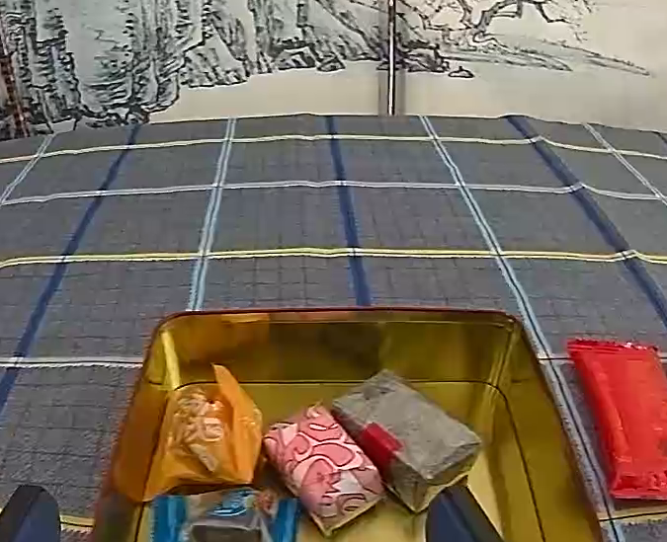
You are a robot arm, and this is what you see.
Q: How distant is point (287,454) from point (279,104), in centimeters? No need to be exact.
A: 61 centimeters
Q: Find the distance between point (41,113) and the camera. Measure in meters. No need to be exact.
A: 0.73 meters
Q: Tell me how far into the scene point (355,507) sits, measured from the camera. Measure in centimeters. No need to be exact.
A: 24 centimeters
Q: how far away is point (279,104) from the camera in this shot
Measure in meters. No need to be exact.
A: 0.78 meters
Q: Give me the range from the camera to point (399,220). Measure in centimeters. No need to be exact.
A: 47 centimeters
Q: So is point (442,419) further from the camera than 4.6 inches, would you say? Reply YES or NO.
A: YES
